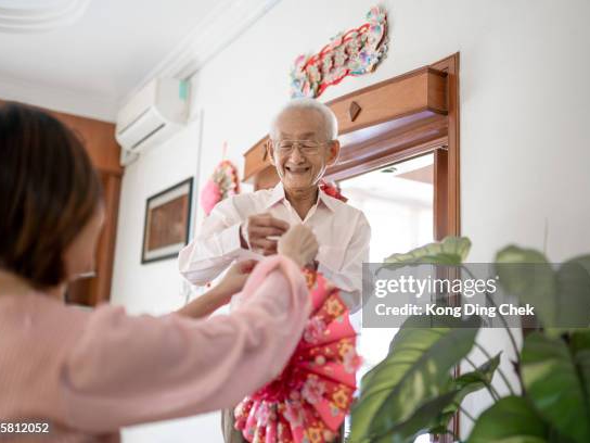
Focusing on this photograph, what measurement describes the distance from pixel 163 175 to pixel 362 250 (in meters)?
3.35

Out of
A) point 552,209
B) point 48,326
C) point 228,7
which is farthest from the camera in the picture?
point 228,7

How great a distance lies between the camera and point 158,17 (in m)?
3.87

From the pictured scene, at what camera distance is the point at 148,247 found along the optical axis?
15.5 feet

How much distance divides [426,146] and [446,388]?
1.07 metres

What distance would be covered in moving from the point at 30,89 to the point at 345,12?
3.47 meters

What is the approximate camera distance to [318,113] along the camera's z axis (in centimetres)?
162

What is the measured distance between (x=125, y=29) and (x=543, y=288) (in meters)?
3.71

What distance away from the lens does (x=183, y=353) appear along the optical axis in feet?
2.73

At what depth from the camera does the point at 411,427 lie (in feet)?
3.67

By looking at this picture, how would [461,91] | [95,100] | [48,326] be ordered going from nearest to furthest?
1. [48,326]
2. [461,91]
3. [95,100]

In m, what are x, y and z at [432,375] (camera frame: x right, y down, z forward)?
(0.25, 0.28, 1.07)

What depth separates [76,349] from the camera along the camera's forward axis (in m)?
0.79

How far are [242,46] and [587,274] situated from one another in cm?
301

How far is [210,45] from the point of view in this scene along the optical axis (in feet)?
13.2

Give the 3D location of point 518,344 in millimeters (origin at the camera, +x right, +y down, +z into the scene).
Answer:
(658, 362, 1728)

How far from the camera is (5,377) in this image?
81cm

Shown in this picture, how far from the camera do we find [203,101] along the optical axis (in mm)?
4188

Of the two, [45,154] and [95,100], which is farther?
[95,100]

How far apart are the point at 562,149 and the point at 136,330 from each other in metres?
1.34

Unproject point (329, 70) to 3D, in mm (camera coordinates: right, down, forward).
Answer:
(154, -680, 2654)

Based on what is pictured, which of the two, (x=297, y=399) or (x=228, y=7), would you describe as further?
(x=228, y=7)

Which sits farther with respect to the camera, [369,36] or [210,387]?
[369,36]
